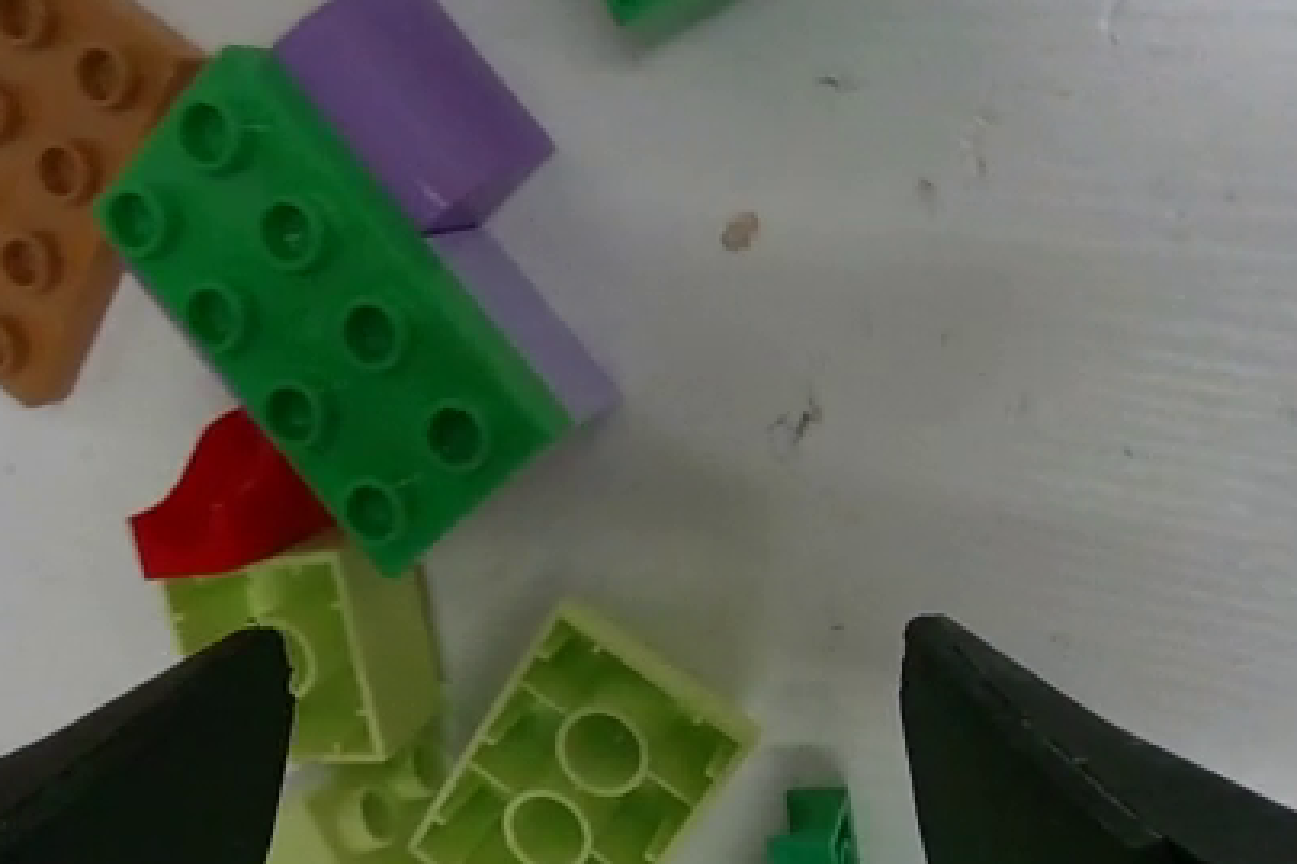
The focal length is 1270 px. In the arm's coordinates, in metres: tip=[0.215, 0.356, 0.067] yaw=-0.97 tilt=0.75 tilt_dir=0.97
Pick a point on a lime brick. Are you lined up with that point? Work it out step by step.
Lime brick: pixel (601, 749)
Going straight down, the gripper lands at: (686, 570)
Gap right in the image ≈ -0.007 m
Gap up in the image ≈ -0.022 m
Image right, in the arm's axes = (cos(yaw), sin(yaw)) = (cos(-0.97), sin(-0.97)) = (0.565, -0.825)
Image up, in the arm's axes = (-sin(yaw), cos(yaw)) = (0.825, 0.565)
Move = gap right × image right + gap up × image up = -0.007 × (0.565, -0.825) + (-0.022) × (0.825, 0.565) = (-0.022, -0.007) m
Target = tip + move = (0.215, 0.356) + (-0.022, -0.007) = (0.193, 0.349) m
Length of the move = √((-0.022)² + (-0.007)²) = 0.023 m
Lined up (within 0.02 m)? 0.023 ≥ 0.02, so no
